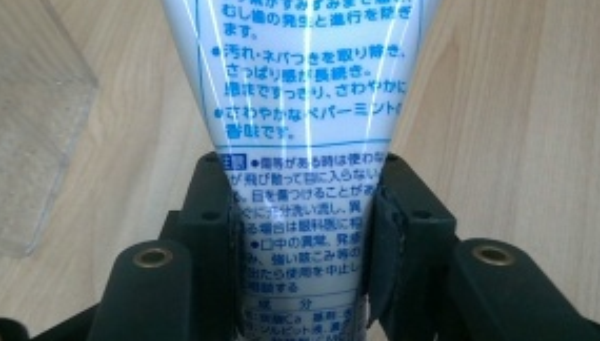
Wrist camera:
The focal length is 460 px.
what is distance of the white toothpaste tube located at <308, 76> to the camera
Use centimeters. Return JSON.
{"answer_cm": 8.5}

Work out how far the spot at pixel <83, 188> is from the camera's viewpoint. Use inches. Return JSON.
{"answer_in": 8.2}

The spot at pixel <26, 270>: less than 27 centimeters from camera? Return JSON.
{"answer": true}

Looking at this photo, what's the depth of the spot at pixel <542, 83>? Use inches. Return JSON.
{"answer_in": 8.7}

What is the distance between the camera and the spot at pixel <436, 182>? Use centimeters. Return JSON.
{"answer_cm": 20.3}

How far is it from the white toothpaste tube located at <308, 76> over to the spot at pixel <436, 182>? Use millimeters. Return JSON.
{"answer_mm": 133}

